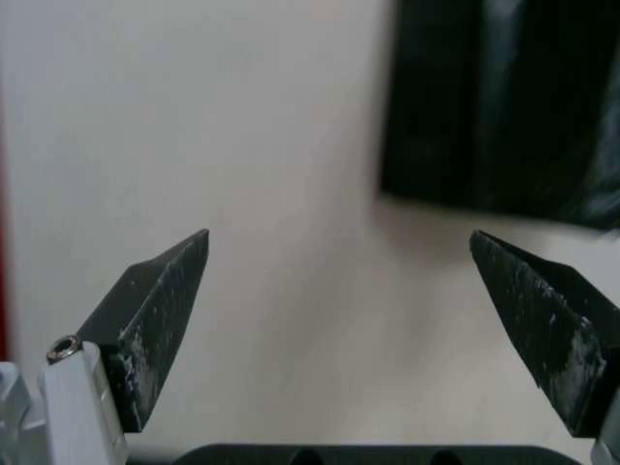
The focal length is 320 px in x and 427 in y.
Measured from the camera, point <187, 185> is 40 cm away.
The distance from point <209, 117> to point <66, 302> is 27 cm.
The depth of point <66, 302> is 42 cm.
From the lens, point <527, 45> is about 35 cm away.
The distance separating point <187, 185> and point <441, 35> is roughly 32 cm.
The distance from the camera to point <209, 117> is 38 cm.
